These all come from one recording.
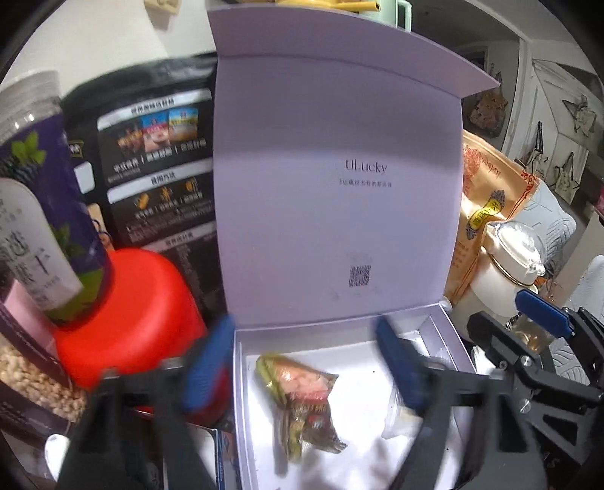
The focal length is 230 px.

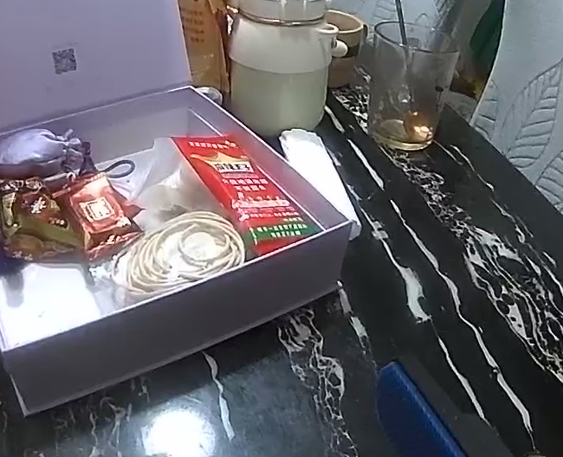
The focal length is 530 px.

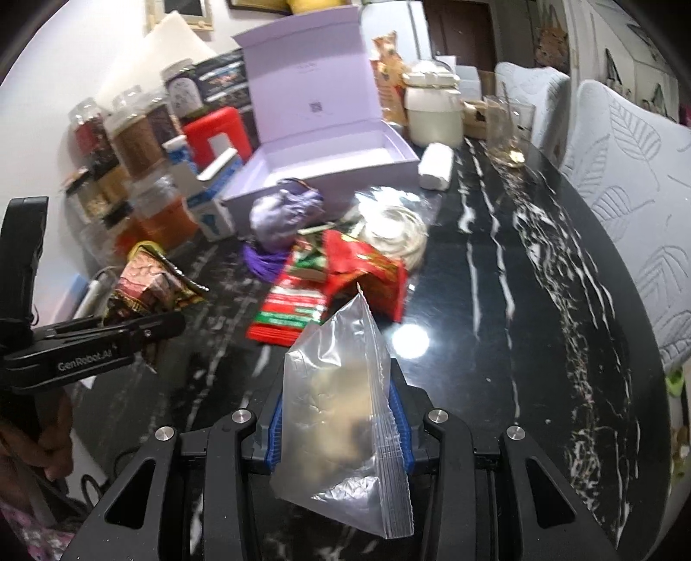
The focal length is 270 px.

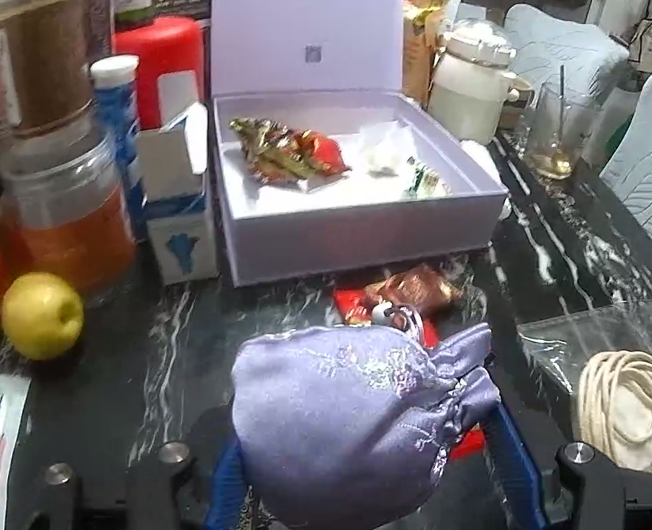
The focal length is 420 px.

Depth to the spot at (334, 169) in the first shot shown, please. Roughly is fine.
16 cm
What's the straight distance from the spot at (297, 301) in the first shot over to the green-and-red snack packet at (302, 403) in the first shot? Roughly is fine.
8 cm
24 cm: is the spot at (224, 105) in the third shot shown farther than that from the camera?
yes
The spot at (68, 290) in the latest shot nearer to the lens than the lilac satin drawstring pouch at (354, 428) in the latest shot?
no
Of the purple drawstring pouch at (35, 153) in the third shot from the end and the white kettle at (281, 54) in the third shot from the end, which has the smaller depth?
the purple drawstring pouch
